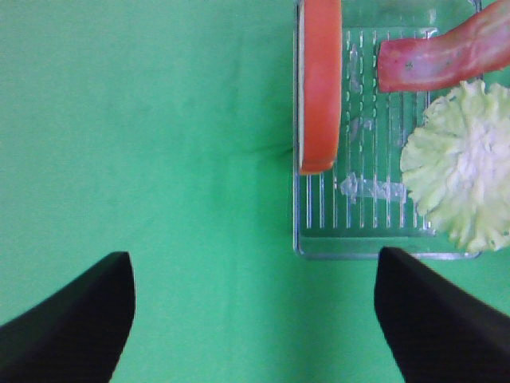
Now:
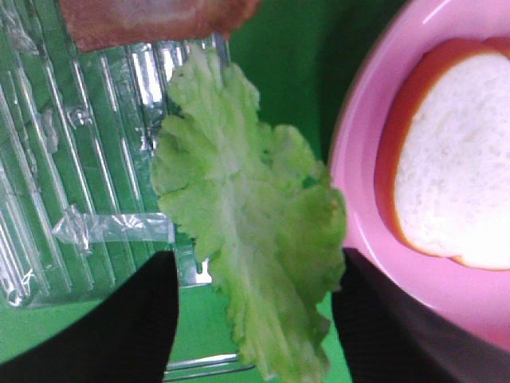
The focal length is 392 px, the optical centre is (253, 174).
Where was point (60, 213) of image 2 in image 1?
[345, 176]
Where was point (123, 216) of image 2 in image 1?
[379, 183]
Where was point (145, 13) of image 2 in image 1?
[415, 78]
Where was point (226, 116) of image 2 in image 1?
[489, 106]
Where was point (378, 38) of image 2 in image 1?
out of view
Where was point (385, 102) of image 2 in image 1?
out of view
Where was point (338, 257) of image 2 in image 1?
moved
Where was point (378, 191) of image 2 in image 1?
out of view
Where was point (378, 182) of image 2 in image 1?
out of view
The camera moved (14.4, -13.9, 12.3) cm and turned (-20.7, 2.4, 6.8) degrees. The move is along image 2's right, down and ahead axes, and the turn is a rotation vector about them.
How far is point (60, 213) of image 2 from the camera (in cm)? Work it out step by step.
Match in image 1: (345, 176)
Lens distortion: small
With the camera's turn undone = (345, 176) rotated by (20.7, -2.4, -6.8) degrees = (324, 18)
Parallax in x = 324 - 60 = 264 px
Pixels from centre = 324 - 253 = 71 px
Depth = (focal length * move right - pixels from centre * move ahead) / parallax = (392 * 14.4 - 71 * 12.3) / 264 = (5644.8 - 873.3) / 264 = 4771.5 / 264 = 18.1 cm
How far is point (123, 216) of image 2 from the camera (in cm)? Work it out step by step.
Match in image 1: (379, 183)
Lens distortion: small
With the camera's turn undone = (379, 183) rotated by (20.7, -2.4, -6.8) degrees = (360, 22)
Parallax in x = 360 - 123 = 237 px
Pixels from centre = 360 - 253 = 107 px
Depth = (focal length * move right - pixels from centre * move ahead) / parallax = (392 * 14.4 - 107 * 12.3) / 237 = (5644.8 - 1316.1) / 237 = 4328.7 / 237 = 18.3 cm
